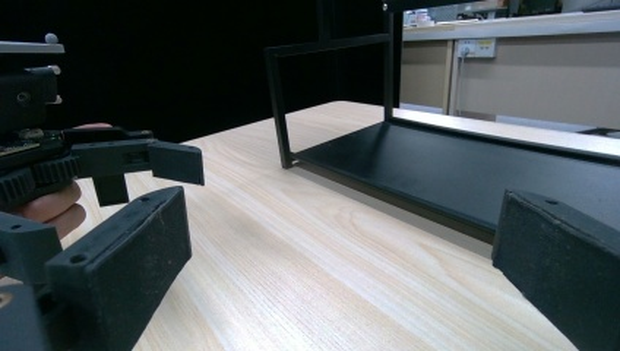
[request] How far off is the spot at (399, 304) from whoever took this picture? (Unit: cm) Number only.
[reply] 17.5
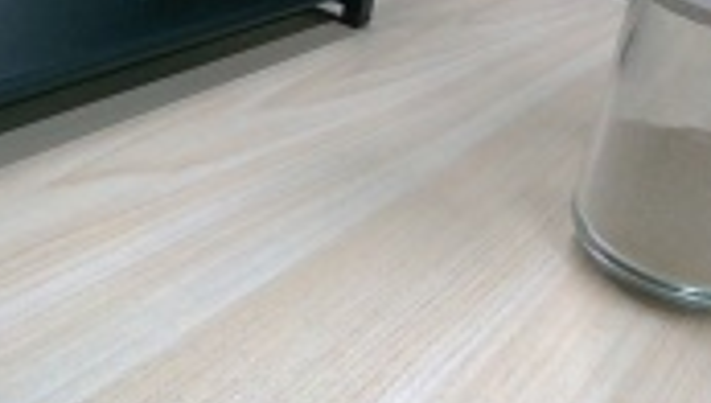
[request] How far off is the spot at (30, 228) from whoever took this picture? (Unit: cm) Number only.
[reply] 20.3
